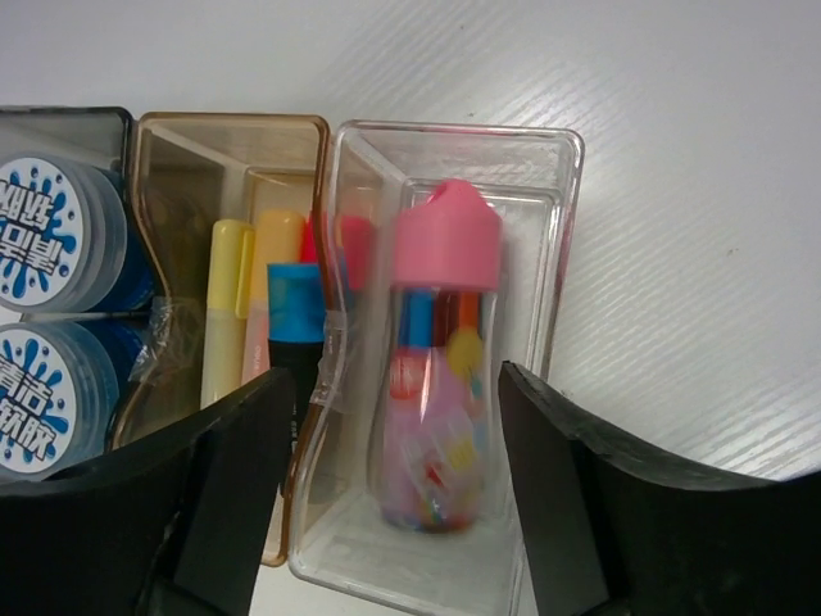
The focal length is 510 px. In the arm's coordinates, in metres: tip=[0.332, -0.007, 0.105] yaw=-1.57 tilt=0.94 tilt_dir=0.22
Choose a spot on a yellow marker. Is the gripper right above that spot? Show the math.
Yellow marker: pixel (223, 320)
Where the gripper would land: (426, 368)
Error right in the picture ≈ -0.099 m
Error up in the picture ≈ 0.020 m
Picture right, in the arm's axes = (cos(yaw), sin(yaw)) = (cos(-1.57), sin(-1.57)) = (0.001, -1.000)
Picture up, in the arm's axes = (-sin(yaw), cos(yaw)) = (1.000, 0.001)
Move = error right * picture right + error up * picture up = -0.099 * (0.001, -1.000) + 0.020 * (1.000, 0.001) = (0.020, 0.099) m
New position = tip + move = (0.332, -0.007) + (0.020, 0.099) = (0.352, 0.092) m
Distance to move = sqrt(0.020^2 + 0.099^2) = 0.101 m
Lined up (within 0.02 m)? 0.101 >= 0.02, so no
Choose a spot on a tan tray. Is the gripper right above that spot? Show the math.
Tan tray: pixel (193, 143)
Where the gripper would land: (426, 368)
Error right in the picture ≈ -0.098 m
Error up in the picture ≈ 0.093 m
Picture right, in the arm's axes = (cos(yaw), sin(yaw)) = (cos(-1.57), sin(-1.57)) = (0.001, -1.000)
Picture up, in the arm's axes = (-sin(yaw), cos(yaw)) = (1.000, 0.001)
Move = error right * picture right + error up * picture up = -0.098 * (0.001, -1.000) + 0.093 * (1.000, 0.001) = (0.093, 0.098) m
New position = tip + move = (0.332, -0.007) + (0.093, 0.098) = (0.425, 0.091) m
Distance to move = sqrt(0.093^2 + 0.098^2) = 0.135 m
Lined up (within 0.02 m)? 0.135 >= 0.02, so no
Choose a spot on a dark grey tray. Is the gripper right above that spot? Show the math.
Dark grey tray: pixel (77, 122)
Where the gripper would land: (426, 368)
Error right in the picture ≈ -0.132 m
Error up in the picture ≈ 0.096 m
Picture right, in the arm's axes = (cos(yaw), sin(yaw)) = (cos(-1.57), sin(-1.57)) = (0.001, -1.000)
Picture up, in the arm's axes = (-sin(yaw), cos(yaw)) = (1.000, 0.001)
Move = error right * picture right + error up * picture up = -0.132 * (0.001, -1.000) + 0.096 * (1.000, 0.001) = (0.096, 0.132) m
New position = tip + move = (0.332, -0.007) + (0.096, 0.132) = (0.428, 0.125) m
Distance to move = sqrt(0.096^2 + 0.132^2) = 0.163 m
Lined up (within 0.02 m)? 0.163 >= 0.02, so no
